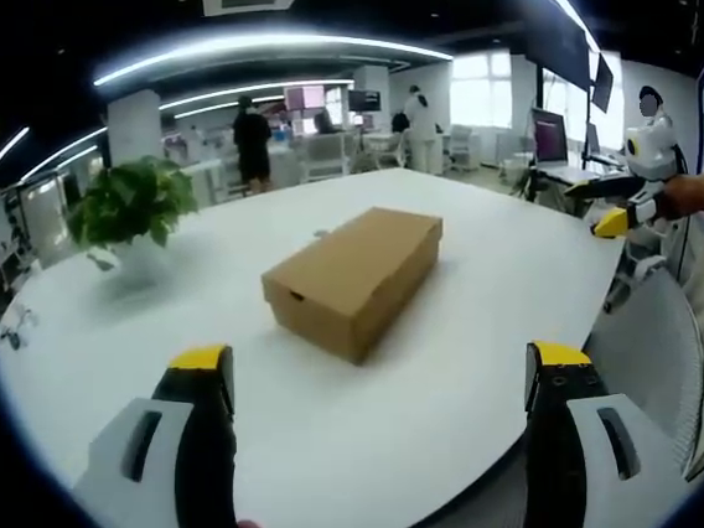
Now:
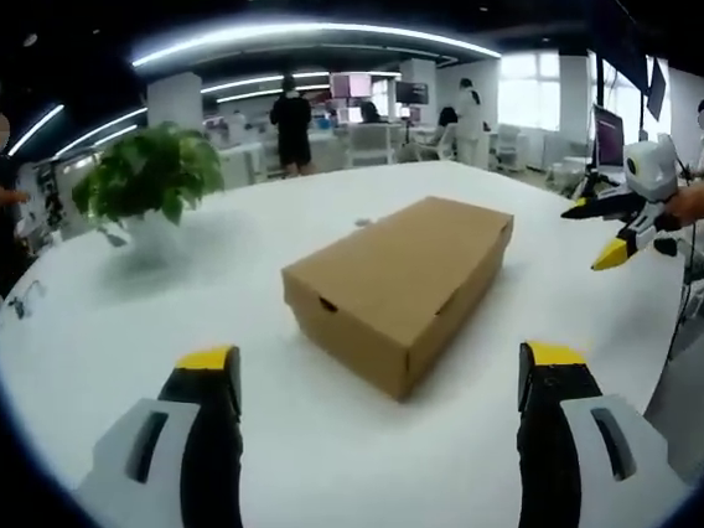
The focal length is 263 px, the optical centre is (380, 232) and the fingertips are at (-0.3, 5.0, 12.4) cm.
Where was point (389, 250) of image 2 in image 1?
[340, 254]
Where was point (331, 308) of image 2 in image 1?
[299, 297]
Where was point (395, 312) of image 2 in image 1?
[345, 295]
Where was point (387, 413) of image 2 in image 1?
[347, 375]
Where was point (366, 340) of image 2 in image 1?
[325, 317]
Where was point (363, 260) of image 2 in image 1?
[321, 263]
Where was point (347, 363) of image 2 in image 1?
[315, 342]
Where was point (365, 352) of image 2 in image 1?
[326, 328]
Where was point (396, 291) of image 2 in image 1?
[344, 282]
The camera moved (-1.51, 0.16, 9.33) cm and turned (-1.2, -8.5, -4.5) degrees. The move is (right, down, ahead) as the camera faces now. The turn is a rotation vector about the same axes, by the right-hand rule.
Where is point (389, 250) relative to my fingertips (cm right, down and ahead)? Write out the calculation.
Same point in image 1: (340, 254)
Lens distortion: too large to triangulate
Depth: about 28.2 cm
Right of the camera = (x - centre x) * depth / focal length = (389 - 380) * 28.2 / 263 = 1.0 cm
Down from the camera = (y - centre y) * depth / focal length = (250 - 232) * 28.2 / 263 = 1.9 cm
Offset = (right, down, depth) - fingertips = (1.0, 1.9, 28.2) - (-0.3, 5.0, 12.4) = (1.3, -3.1, 15.8) cm
Would closing now pinch that exact spot? no
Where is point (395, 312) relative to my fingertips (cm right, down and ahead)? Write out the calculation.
Same point in image 1: (345, 295)
Lens distortion: small
Corrected for the turn = (345, 295) rotated by (1.2, 8.5, 4.5) degrees = (380, 287)
Parallax in y = 287 - 312 = -25 px
Pixels from centre = 287 - 232 = 55 px
Depth = (focal length * move down - pixels from centre * move ahead) / parallax = (263 * 0.16 - 55 * 9.33) / (-25) = (42.08 - 513.15) / (-25) = -471.07 / (-25) = 18.8 cm
Right of the camera: about 1.1 cm
Down from the camera: about 6.0 cm
Offset = (right, down, depth) - fingertips = (1.1, 6.0, 18.8) - (-0.3, 5.0, 12.4) = (1.4, 1.0, 6.4) cm
Would closing now pinch that exact spot? no
